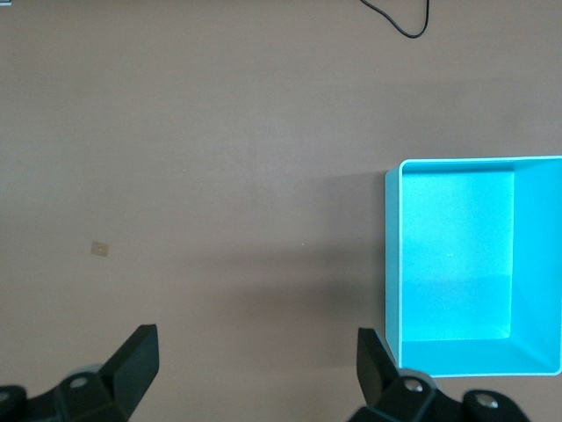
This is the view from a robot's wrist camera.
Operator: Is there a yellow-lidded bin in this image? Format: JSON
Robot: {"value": false}
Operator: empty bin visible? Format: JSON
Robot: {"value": true}
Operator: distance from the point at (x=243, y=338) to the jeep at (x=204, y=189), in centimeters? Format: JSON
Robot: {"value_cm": null}
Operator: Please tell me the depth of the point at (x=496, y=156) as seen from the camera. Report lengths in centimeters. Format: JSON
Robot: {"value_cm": 56.5}
